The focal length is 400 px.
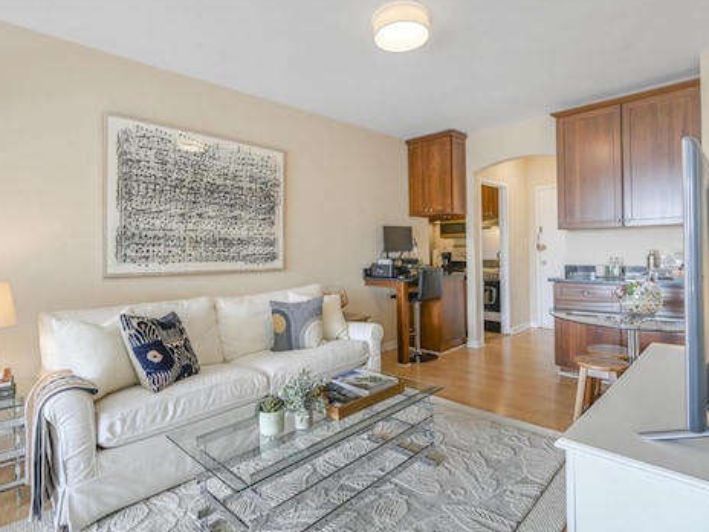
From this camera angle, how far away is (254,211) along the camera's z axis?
3.43m

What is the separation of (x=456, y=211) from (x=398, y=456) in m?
3.05

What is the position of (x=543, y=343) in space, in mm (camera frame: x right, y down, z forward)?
(2373, 953, 4900)

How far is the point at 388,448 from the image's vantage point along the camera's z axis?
2194 mm

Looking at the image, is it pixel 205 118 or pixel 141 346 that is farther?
pixel 205 118

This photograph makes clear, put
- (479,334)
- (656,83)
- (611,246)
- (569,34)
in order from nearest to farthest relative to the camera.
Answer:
(569,34), (656,83), (611,246), (479,334)

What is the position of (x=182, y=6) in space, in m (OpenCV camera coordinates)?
(-0.94, -1.44, 2.17)

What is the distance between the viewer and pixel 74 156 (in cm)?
259

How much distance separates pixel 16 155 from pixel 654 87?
15.2 feet

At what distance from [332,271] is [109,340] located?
219 centimetres

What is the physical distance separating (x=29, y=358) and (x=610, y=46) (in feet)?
13.7

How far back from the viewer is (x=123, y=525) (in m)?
1.84

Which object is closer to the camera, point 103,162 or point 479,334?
point 103,162

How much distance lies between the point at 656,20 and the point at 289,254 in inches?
124

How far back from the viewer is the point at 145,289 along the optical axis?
9.59 feet

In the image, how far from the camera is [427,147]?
15.5ft

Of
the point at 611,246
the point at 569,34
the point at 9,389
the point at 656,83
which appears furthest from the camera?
the point at 611,246

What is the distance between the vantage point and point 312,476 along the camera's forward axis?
214 cm

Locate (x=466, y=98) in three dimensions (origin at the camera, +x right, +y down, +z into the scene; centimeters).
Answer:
(103, -153, 350)

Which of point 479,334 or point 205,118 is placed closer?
point 205,118

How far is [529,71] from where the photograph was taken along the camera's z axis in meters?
2.92

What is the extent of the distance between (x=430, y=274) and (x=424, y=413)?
6.01ft

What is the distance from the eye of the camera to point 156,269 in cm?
294
